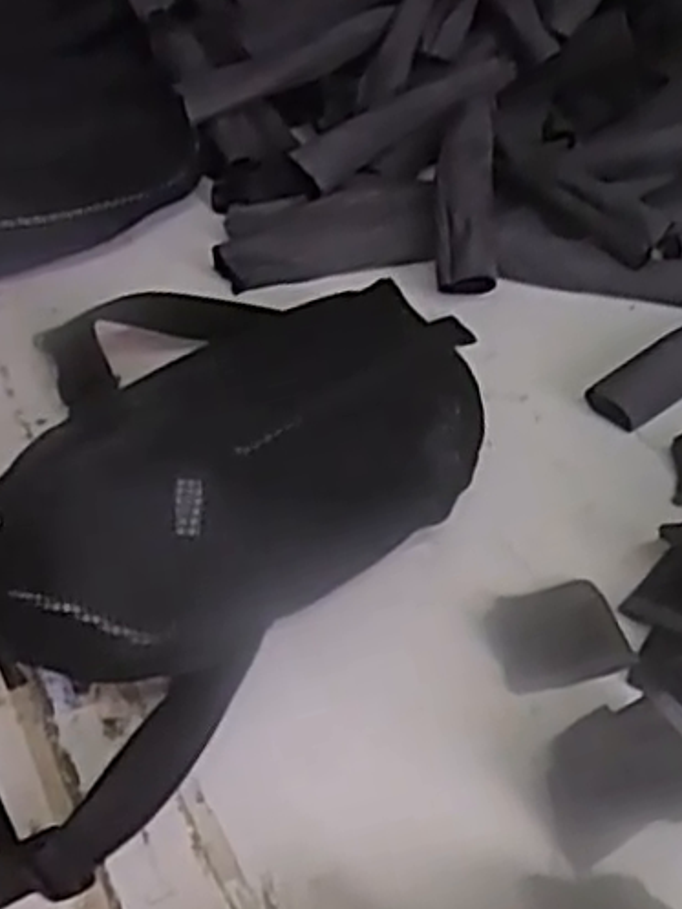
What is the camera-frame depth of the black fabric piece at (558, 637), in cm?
49.4
